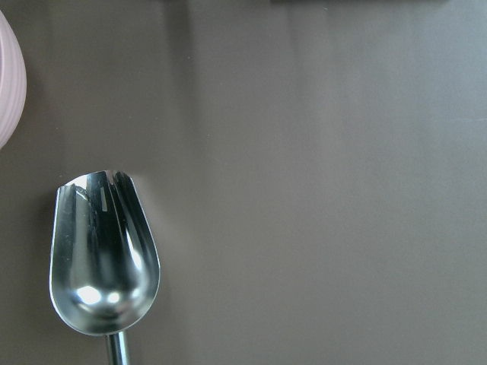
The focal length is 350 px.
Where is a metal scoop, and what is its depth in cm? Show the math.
Position in the image: (103, 275)
Edge pixels: (104, 171), (104, 334)
Size in pixels = 334 - 171 = 163 px
True size: about 14.5 cm
Depth = focal length * true size / size in pixels = 350 * 14.5 / 163 = 31.1 cm
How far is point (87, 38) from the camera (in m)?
0.34
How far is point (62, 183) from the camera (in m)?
0.34
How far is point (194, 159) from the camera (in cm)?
34.9
